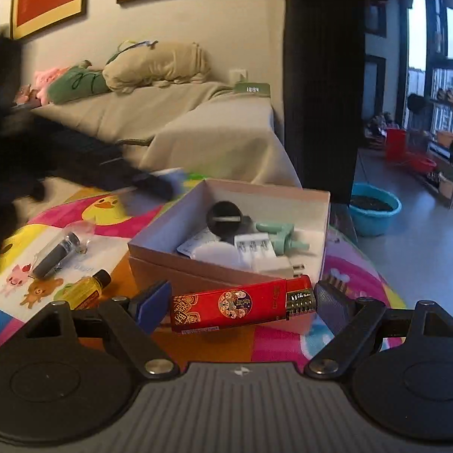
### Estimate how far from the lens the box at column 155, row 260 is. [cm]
about 26.5 centimetres

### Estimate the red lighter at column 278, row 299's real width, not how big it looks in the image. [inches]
about 0.7 inches

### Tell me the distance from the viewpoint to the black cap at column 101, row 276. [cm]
about 29.1 centimetres

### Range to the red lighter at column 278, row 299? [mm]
about 120 millimetres

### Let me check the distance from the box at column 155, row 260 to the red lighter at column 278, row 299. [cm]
about 17.7 centimetres

